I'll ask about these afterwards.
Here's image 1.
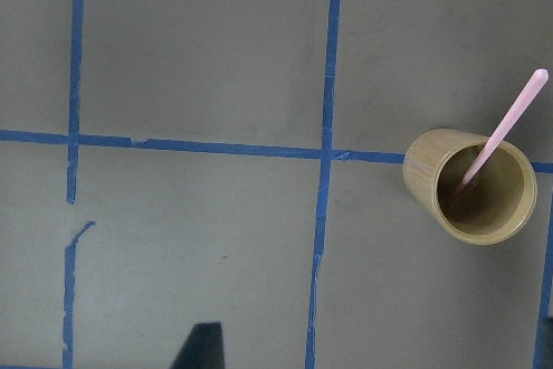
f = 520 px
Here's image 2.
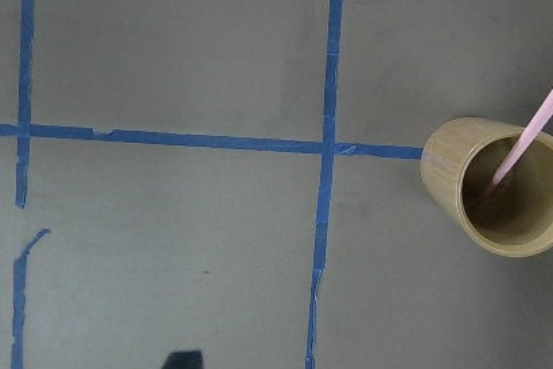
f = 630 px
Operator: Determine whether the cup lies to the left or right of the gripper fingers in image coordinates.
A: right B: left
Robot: A
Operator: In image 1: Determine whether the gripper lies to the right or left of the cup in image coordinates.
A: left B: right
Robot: A
